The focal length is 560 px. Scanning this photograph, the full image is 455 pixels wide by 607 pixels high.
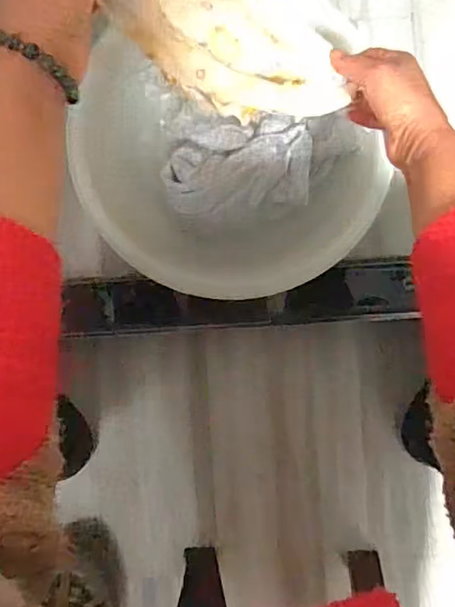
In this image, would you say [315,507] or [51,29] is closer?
[51,29]

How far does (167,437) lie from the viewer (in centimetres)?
70.6

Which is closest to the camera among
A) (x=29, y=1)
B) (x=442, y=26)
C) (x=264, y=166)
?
(x=29, y=1)

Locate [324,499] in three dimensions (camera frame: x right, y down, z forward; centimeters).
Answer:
(11.8, 23.5, 72.4)

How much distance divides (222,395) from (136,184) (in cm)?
27.5

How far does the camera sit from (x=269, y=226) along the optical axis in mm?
618

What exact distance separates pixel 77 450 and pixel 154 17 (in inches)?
20.05

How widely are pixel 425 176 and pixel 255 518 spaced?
0.478 metres

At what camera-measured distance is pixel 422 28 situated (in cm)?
67.7

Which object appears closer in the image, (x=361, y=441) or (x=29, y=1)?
(x=29, y=1)

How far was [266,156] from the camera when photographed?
609 millimetres

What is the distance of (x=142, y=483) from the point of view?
2.329 ft

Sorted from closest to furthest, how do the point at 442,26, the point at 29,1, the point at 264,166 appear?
1. the point at 29,1
2. the point at 264,166
3. the point at 442,26

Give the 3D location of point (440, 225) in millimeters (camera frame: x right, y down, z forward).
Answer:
(138, -52, 361)

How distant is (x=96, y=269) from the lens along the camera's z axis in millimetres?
660

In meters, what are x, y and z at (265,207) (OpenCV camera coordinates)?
(0.043, -0.110, 0.623)

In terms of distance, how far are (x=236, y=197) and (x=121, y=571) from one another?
1.514 feet

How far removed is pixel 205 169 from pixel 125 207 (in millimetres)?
99

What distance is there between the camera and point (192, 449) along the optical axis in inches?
27.87

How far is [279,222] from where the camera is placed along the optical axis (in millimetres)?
618

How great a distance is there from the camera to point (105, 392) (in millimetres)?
684

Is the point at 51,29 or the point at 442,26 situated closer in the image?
the point at 51,29

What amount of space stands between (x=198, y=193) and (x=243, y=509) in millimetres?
382
